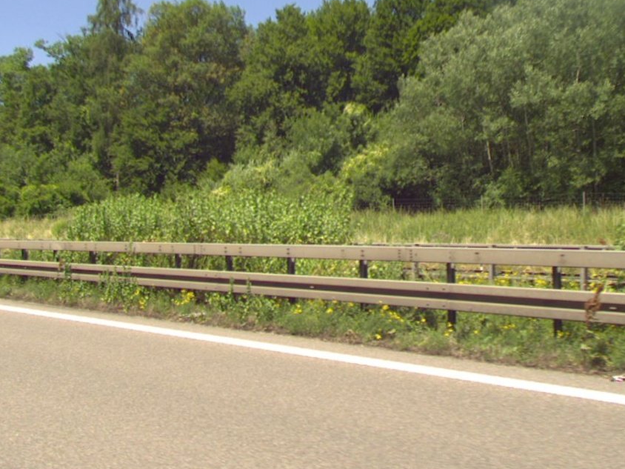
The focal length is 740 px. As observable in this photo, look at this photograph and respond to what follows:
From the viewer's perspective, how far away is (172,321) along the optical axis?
439 inches

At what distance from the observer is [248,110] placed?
250 feet

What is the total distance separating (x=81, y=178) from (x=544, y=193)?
54.1 m

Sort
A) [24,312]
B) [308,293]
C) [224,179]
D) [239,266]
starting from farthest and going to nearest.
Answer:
[224,179] → [24,312] → [239,266] → [308,293]

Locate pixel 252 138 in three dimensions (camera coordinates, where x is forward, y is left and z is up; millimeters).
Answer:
(78081, 6410, 9839)

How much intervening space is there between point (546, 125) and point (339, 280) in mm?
27612

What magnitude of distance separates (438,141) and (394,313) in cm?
3641

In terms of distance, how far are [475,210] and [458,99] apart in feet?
21.7

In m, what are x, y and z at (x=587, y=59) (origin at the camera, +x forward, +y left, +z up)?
(33.72, -12.41, 7.68)

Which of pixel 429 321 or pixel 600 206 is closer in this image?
pixel 429 321

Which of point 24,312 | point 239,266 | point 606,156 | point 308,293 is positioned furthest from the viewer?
point 606,156

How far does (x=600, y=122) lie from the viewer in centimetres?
3610

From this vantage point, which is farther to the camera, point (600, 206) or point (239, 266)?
point (600, 206)

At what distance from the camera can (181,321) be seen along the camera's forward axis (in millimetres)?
11028

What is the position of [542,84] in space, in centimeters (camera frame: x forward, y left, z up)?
(3468, -1069, 677)

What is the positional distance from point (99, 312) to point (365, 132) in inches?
1540

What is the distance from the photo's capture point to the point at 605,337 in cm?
725

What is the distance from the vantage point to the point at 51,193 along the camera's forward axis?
7207cm

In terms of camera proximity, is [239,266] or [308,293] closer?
[308,293]

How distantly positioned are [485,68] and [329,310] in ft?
104

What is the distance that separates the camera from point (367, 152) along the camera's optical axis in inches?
1879

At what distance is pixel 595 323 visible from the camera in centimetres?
796

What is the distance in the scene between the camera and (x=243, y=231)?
448 inches
